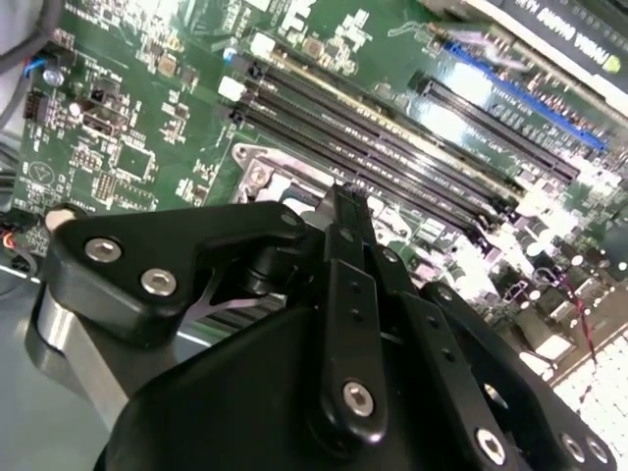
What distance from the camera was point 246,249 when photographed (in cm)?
10.1

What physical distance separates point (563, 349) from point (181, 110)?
23.8 cm

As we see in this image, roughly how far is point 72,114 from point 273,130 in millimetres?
95

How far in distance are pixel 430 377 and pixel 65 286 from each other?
7.1cm

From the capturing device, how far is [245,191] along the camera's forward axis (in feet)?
0.630

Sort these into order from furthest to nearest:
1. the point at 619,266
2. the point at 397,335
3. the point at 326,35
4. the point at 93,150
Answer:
the point at 619,266 > the point at 93,150 > the point at 326,35 > the point at 397,335

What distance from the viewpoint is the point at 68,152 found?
0.619ft

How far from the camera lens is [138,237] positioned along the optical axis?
0.260 ft

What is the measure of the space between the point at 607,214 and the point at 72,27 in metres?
0.275

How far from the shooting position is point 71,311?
71mm

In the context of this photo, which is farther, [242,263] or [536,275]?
[536,275]

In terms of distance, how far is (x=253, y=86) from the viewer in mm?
167

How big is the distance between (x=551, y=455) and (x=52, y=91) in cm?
22.1

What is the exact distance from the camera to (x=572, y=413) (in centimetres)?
8.9

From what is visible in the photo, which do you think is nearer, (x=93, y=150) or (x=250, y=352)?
(x=250, y=352)

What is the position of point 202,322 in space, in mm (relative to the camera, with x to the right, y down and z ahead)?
(-68, 55, 240)

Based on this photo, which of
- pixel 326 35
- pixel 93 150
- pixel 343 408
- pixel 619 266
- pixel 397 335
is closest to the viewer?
pixel 343 408

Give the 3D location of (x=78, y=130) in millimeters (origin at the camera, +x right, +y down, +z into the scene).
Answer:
(-112, -49, 183)

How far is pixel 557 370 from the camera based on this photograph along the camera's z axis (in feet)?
0.718

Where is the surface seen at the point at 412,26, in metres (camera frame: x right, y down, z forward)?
(0.042, -0.087, 0.162)

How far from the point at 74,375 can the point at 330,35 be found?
0.152 meters

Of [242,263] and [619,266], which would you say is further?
[619,266]

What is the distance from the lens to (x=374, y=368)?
7.1cm
